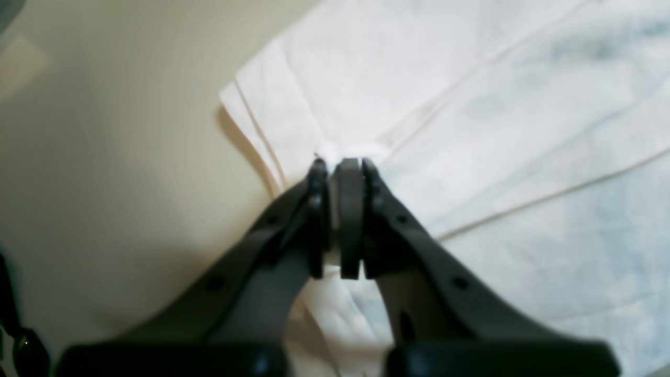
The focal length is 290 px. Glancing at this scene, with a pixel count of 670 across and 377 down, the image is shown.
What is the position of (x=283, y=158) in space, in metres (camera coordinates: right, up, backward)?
(-0.037, 0.021, -0.185)

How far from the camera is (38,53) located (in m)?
0.28

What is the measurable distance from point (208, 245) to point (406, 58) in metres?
0.21

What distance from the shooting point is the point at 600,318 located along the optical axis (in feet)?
0.43

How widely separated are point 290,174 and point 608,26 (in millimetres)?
169

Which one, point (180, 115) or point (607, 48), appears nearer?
point (607, 48)

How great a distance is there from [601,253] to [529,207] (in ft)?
0.12

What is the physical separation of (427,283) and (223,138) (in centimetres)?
19.1

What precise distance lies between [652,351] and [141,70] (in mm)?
363

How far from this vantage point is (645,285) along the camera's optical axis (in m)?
0.12

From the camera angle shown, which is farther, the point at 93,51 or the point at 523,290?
the point at 93,51

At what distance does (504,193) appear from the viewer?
14.0 cm

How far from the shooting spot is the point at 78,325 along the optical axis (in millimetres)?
334

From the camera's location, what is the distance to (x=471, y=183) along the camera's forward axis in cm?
14.5

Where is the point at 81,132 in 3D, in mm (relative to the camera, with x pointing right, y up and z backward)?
(-251, 58, -272)

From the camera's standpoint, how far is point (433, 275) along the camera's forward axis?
2.53 inches

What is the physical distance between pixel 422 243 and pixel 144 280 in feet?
1.01

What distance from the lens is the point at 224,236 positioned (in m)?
0.23

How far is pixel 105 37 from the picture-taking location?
235 millimetres

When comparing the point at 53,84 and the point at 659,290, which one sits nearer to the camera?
the point at 659,290

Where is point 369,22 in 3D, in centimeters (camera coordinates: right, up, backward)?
(1.6, 9.3, -15.5)
